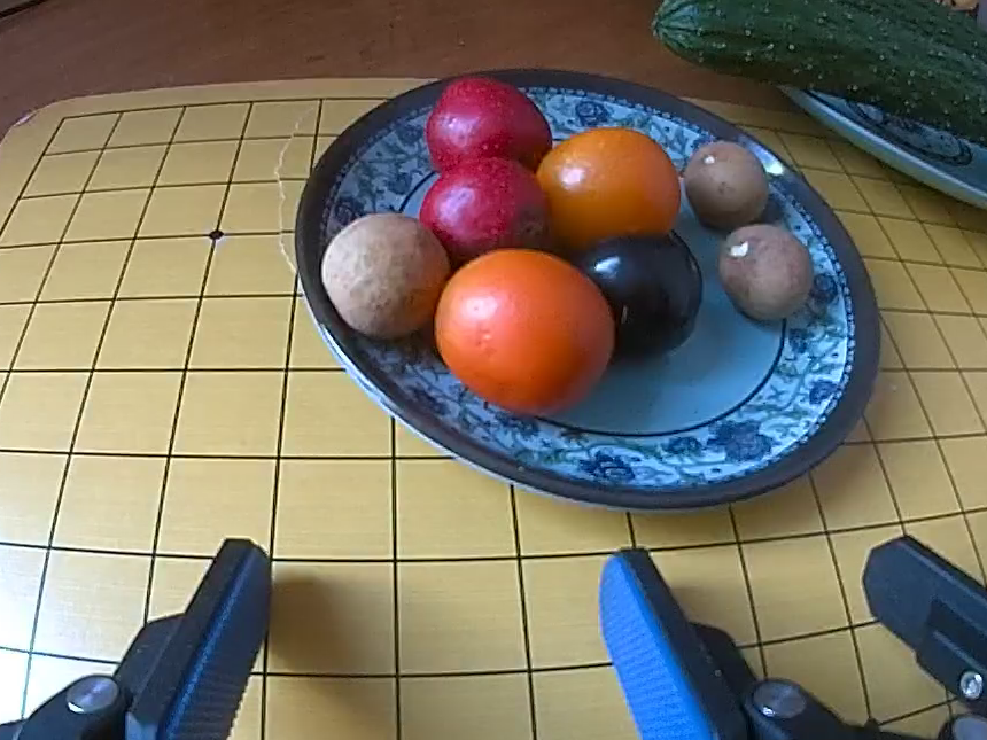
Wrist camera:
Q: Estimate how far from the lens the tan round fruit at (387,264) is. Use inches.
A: 5.3
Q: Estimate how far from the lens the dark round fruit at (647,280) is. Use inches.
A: 5.5
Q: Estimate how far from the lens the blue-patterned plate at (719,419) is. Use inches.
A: 5.8
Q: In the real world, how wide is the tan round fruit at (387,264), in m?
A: 0.025
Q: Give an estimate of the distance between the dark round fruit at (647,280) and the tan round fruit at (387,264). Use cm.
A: 5.3
